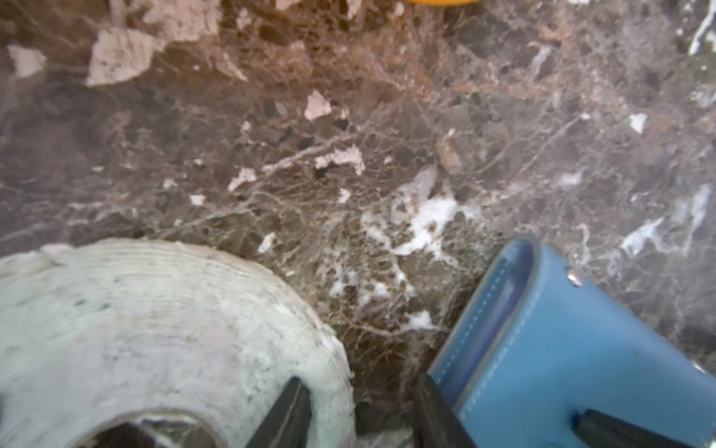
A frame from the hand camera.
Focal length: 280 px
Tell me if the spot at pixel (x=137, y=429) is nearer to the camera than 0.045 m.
No.
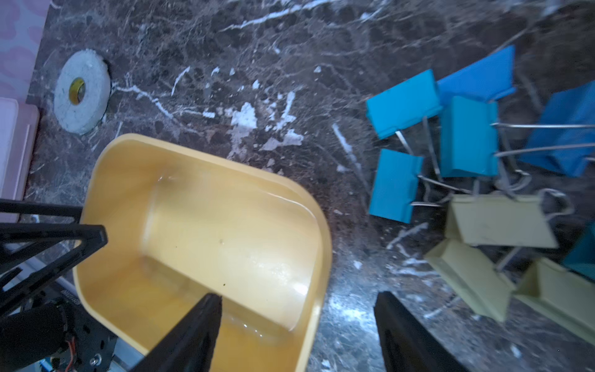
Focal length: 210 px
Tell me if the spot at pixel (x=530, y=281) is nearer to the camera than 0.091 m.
No.
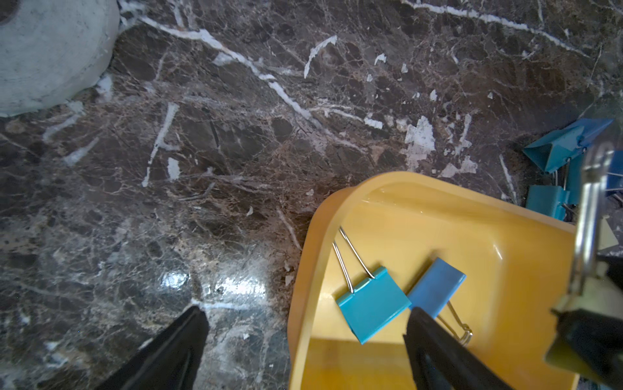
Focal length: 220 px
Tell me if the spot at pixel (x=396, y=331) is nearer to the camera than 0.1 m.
No.
